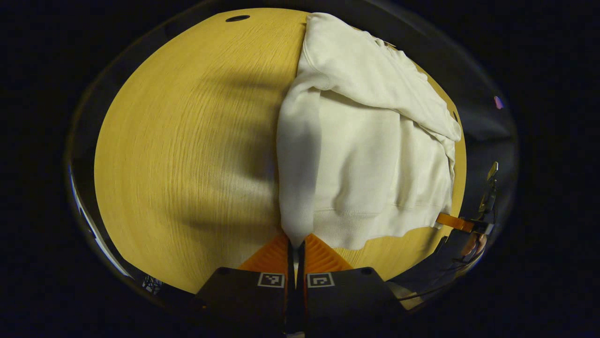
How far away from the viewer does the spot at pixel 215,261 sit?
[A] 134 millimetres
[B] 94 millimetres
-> A
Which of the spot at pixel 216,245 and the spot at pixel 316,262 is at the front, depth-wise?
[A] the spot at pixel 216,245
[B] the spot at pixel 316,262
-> B
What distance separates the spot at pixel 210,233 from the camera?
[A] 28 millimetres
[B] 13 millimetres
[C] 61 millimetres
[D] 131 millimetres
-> D
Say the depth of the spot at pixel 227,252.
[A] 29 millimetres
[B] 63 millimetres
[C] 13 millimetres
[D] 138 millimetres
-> D
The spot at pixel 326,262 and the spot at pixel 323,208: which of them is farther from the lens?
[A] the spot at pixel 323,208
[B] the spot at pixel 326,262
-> A
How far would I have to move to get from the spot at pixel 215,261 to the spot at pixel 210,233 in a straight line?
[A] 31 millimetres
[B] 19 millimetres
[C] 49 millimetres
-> C
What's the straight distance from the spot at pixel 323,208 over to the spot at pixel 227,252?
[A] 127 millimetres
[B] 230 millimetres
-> A
